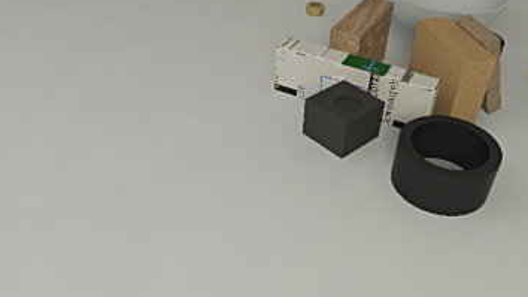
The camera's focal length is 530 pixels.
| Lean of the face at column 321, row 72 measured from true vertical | 0 degrees |
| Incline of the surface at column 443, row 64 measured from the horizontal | 90 degrees |
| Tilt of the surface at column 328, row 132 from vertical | 0 degrees |
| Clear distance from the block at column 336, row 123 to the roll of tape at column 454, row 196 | 4.0 centimeters |
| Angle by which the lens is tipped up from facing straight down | 52 degrees |
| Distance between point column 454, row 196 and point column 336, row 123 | 13.8 centimeters |
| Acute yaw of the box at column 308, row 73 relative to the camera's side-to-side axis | 28 degrees |
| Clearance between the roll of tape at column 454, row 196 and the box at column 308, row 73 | 2.7 centimeters |
